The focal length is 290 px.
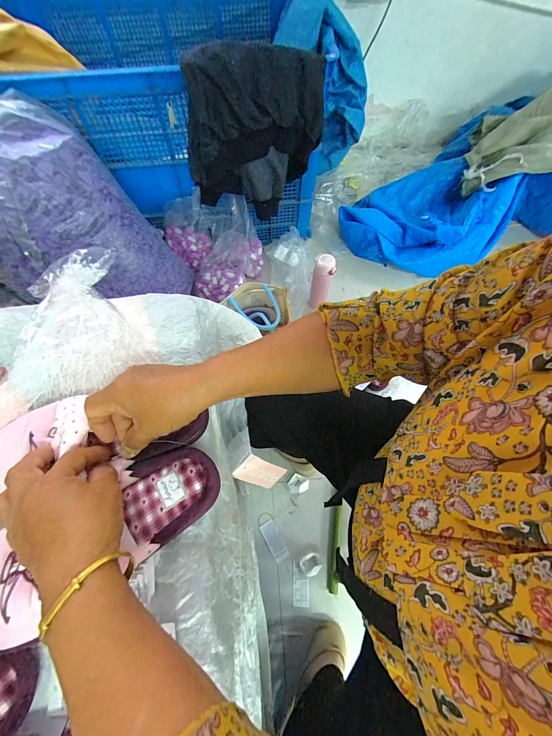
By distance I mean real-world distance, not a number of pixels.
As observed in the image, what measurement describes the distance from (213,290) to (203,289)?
33 mm

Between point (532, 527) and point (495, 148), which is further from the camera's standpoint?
point (495, 148)

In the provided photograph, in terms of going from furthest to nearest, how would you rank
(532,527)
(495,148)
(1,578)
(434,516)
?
(495,148) > (1,578) > (434,516) > (532,527)

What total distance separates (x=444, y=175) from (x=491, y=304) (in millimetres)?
1302

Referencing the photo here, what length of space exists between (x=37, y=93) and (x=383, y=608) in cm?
111.1

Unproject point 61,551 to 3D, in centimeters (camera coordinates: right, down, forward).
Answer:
(-14.9, 12.8, 20.5)

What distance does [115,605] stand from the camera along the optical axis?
0.19m

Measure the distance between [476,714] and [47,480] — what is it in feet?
1.05

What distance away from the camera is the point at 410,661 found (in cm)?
21.1

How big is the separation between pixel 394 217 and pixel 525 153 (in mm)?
450

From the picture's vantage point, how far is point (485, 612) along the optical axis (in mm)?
163

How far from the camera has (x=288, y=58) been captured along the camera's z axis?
665 millimetres

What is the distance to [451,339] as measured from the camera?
0.24m

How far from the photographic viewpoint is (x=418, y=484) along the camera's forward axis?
24.8cm

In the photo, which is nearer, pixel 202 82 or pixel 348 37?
pixel 202 82

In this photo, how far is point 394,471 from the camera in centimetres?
27.6

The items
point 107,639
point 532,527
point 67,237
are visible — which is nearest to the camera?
point 532,527

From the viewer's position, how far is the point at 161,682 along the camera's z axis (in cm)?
16.8

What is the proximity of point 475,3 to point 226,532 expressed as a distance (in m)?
1.81

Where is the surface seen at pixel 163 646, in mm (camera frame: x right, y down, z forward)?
(-72, 179, 189)

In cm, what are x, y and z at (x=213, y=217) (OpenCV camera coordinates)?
(-20.5, -49.6, 96.8)

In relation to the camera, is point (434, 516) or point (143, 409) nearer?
point (434, 516)

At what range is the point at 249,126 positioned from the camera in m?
0.70
